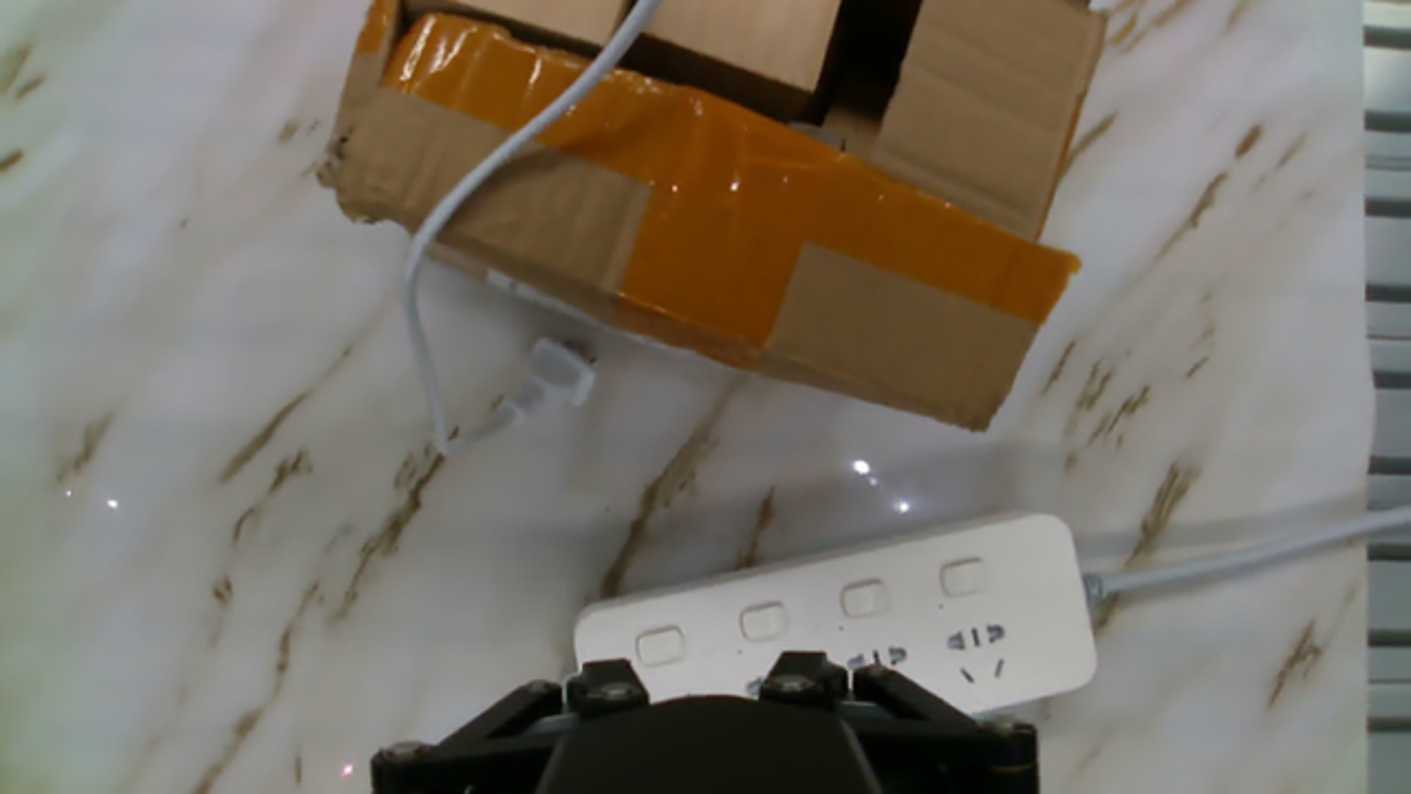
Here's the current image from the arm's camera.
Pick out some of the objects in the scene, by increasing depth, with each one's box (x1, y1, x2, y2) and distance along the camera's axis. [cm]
- cardboard box: [322, 0, 1078, 430]; 28.1 cm
- cardboard box: [871, 0, 1105, 240]; 29.3 cm
- white cable with plug: [401, 0, 661, 457]; 40.4 cm
- white power strip: [575, 514, 1096, 715]; 40.8 cm
- white cable with plug: [1085, 507, 1411, 602]; 43.3 cm

